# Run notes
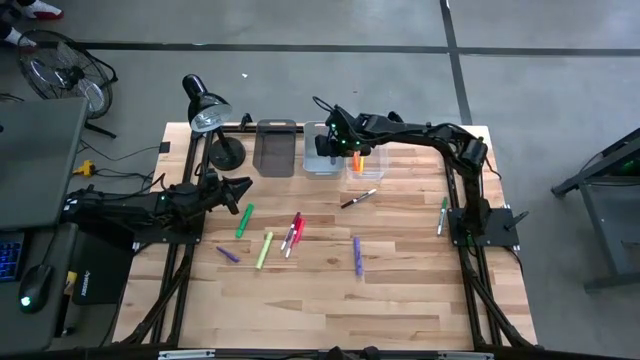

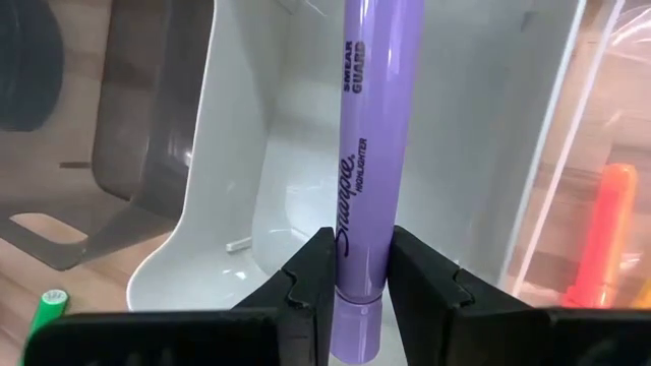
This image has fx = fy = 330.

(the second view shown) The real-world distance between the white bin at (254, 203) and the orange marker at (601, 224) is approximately 17.7 cm.
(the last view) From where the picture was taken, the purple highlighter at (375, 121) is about 7.8 cm away.
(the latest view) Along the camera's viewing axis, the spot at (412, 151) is 17.3 cm out.
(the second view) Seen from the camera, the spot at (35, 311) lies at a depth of 31.3 cm.
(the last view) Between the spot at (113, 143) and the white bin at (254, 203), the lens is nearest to the white bin at (254, 203).
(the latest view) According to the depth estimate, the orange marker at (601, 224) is 13.9 cm from the camera.
